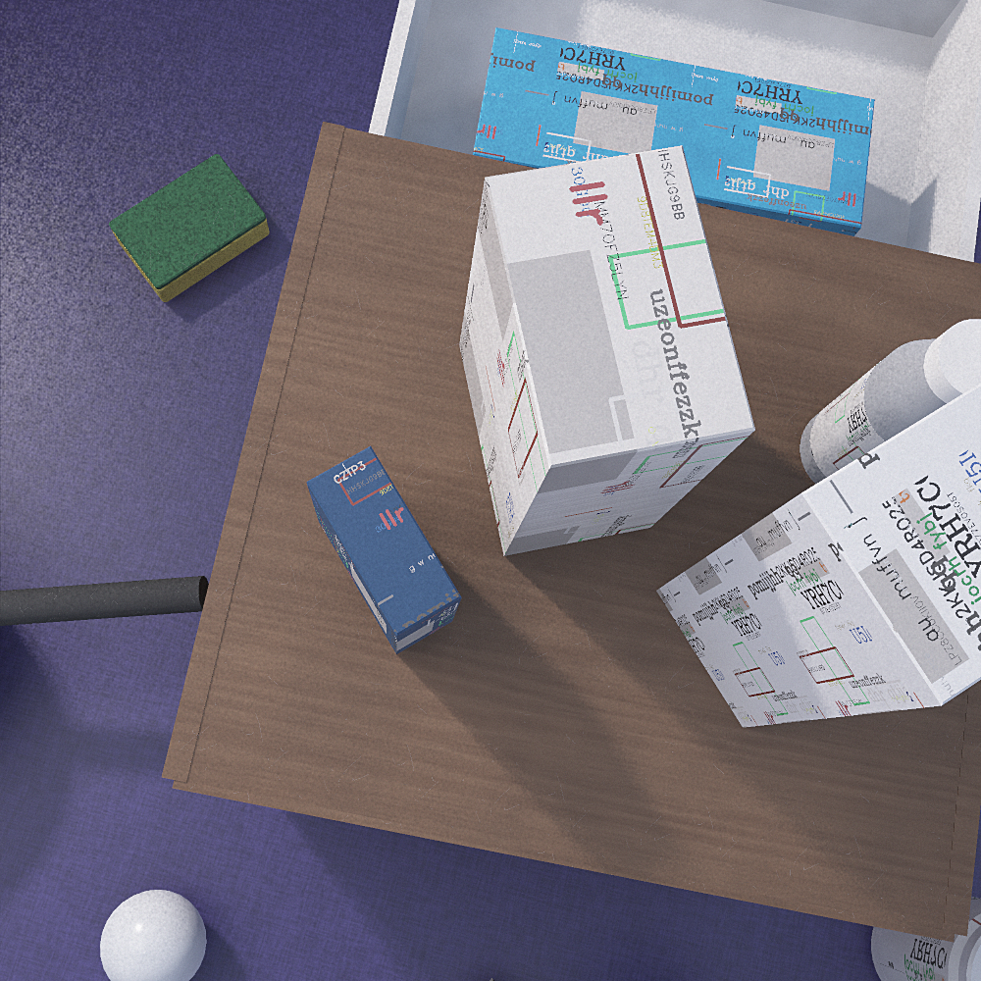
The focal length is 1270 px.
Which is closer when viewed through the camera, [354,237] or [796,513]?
[796,513]

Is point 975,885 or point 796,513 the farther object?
point 975,885

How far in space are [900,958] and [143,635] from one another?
1.830ft

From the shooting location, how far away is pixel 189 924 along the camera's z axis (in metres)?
0.812

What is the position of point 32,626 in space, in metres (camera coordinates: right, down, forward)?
(-0.322, 0.096, 0.894)

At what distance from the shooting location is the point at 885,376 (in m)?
0.490

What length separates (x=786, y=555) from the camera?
0.401 meters

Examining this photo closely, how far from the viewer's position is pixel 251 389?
942 millimetres

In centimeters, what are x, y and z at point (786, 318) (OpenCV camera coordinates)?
(14.0, -8.2, 60.1)

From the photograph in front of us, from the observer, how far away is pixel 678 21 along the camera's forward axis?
757 millimetres

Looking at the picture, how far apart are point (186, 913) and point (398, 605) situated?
0.441 m

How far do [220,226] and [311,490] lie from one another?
506 millimetres

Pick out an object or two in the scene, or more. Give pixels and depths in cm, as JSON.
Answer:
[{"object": "sponge", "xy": [190, 228], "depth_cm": 93.0}]

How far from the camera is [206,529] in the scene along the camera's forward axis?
3.009 feet

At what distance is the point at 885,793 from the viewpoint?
0.557 meters

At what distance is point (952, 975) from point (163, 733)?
534mm

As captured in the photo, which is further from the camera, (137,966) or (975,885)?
(975,885)

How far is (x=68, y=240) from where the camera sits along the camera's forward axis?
0.956 meters
